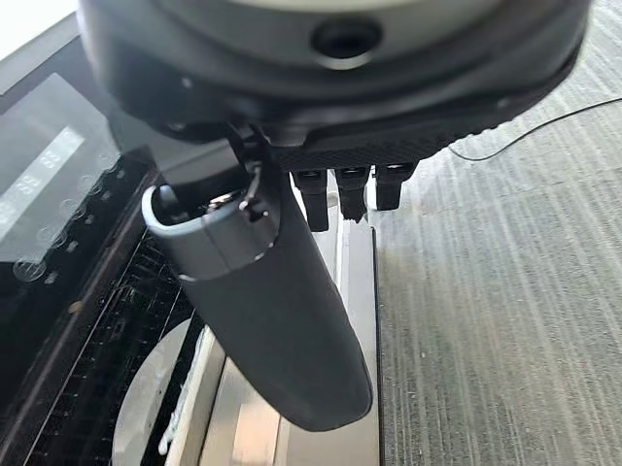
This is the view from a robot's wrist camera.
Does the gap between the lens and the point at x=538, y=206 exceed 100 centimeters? No.
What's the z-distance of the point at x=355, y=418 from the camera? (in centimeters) 10.3 centimeters.
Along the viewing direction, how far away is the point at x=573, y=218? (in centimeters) 61.2 centimeters.
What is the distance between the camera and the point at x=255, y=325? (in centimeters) 7.5 centimeters.
